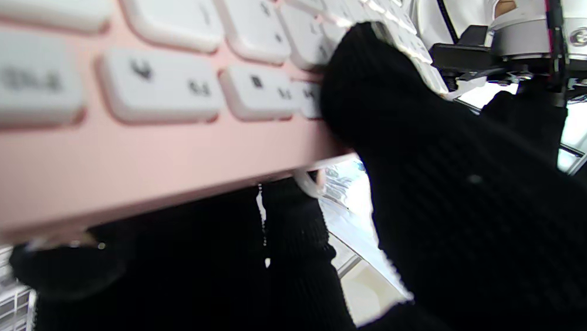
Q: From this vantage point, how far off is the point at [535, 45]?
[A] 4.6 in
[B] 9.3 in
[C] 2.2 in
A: [B] 9.3 in
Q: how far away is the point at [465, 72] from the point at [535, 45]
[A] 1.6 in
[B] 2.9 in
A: [A] 1.6 in
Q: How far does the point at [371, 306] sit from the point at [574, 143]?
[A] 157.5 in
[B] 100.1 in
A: [A] 157.5 in
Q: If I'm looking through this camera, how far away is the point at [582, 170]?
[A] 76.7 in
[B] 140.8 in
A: [B] 140.8 in
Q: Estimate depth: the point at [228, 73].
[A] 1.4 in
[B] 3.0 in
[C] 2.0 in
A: [B] 3.0 in
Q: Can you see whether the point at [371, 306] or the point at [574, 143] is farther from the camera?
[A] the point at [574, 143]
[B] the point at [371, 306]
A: [A] the point at [574, 143]
